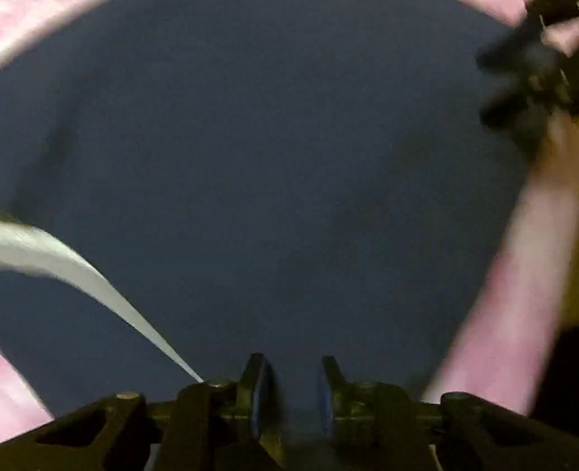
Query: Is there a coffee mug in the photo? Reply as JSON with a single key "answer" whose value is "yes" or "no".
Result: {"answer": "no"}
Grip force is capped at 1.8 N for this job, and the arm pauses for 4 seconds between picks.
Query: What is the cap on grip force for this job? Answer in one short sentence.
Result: The grip force is capped at 1.8 N.
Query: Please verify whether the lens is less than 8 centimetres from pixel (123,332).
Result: no
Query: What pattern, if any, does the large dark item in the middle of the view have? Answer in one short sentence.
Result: It looks plain, with no printed pattern.
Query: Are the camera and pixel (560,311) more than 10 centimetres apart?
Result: yes
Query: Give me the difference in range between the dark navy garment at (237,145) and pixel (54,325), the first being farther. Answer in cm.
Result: 4.8 centimetres
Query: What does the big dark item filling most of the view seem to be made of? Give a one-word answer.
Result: Fabric
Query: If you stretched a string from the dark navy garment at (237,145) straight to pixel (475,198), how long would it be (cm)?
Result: 13.8 centimetres
